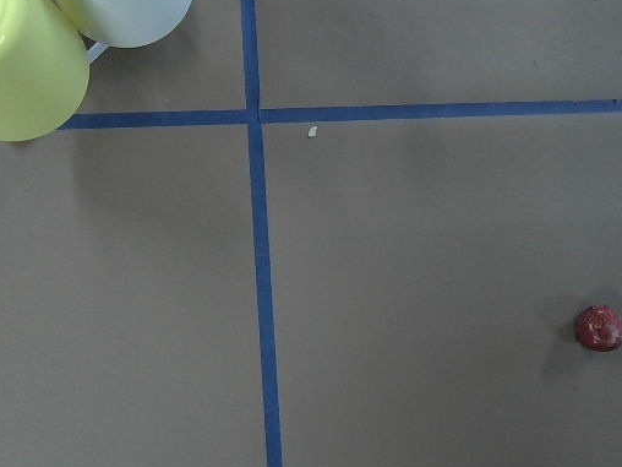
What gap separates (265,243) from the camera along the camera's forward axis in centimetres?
37.8

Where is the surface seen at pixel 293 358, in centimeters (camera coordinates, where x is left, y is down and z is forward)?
(1.2, 8.2, 37.7)

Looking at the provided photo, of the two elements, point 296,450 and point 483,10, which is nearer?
point 296,450

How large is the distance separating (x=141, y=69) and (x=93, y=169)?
0.241ft

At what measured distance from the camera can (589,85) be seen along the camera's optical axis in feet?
1.381

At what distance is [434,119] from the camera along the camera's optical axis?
40.1 centimetres

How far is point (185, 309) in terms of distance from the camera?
36.7 centimetres

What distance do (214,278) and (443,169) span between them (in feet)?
0.573

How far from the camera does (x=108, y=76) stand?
1.202 feet

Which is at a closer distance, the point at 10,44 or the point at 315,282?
the point at 10,44

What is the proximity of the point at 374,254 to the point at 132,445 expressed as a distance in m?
0.198

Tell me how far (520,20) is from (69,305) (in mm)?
369

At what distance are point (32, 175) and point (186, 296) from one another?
124mm

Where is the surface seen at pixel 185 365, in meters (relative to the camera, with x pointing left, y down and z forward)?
(0.081, 0.085, 0.366)

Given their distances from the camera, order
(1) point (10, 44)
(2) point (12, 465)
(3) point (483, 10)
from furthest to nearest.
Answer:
(3) point (483, 10)
(2) point (12, 465)
(1) point (10, 44)

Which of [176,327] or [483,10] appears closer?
[176,327]

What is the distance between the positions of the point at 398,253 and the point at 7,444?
0.276 metres

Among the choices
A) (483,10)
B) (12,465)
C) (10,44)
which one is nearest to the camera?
(10,44)

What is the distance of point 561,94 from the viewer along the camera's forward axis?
1.369 feet

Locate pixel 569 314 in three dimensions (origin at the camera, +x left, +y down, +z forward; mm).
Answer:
(-182, 57, 410)

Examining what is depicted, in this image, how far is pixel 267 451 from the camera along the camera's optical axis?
37.2cm

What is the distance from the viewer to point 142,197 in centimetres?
36.6

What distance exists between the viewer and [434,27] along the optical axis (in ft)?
1.325
